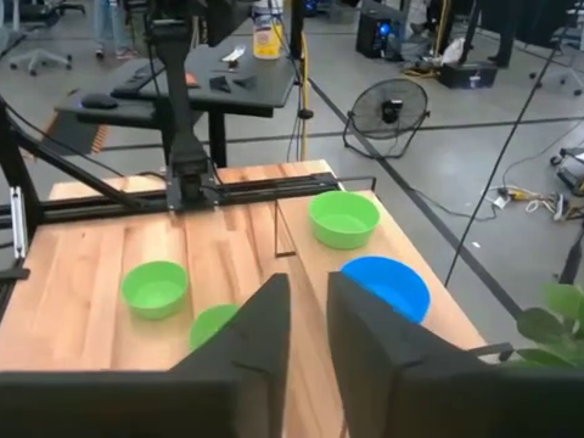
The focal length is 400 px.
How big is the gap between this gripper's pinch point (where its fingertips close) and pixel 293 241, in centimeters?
55.5

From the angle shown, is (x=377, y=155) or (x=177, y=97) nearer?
(x=177, y=97)

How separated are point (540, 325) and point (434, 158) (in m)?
2.865

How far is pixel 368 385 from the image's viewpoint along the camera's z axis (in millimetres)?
74

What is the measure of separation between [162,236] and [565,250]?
2.275 metres

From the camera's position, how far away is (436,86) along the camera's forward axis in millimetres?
4277

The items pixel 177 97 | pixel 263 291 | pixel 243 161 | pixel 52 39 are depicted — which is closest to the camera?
pixel 263 291

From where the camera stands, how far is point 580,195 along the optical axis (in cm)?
255.3

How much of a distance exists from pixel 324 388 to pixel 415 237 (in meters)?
1.744

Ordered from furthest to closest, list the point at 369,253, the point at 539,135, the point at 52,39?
the point at 52,39, the point at 539,135, the point at 369,253

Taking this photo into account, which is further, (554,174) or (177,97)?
(554,174)

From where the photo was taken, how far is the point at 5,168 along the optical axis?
30.11 inches

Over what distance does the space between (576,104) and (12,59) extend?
5.974 m

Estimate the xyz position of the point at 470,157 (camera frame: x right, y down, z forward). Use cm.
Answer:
(134.0, -46.3, 303.4)

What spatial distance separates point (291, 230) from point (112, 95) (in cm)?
97.9

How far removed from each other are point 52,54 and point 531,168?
15.518ft

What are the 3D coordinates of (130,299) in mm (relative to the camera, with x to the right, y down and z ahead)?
(-289, 145, 691)

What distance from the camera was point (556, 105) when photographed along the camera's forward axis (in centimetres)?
399.6

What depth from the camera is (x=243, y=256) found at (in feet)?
2.761

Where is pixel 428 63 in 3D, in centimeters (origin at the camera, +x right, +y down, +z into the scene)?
(151.6, -172.5, 445.1)

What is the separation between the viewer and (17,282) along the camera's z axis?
730mm

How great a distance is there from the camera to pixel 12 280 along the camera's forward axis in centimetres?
73.2

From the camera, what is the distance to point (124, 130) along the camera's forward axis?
3.089 metres

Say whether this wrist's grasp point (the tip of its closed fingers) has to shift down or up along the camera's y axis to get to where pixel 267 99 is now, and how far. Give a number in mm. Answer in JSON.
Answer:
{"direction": "up", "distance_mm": 380}

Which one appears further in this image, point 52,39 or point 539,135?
point 52,39

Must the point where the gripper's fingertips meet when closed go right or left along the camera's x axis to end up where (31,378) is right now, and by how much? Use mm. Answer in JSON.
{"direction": "left", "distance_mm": 28}

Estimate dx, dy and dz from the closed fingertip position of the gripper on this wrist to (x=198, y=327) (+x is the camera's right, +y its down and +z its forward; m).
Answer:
(-0.162, 0.164, 0.544)
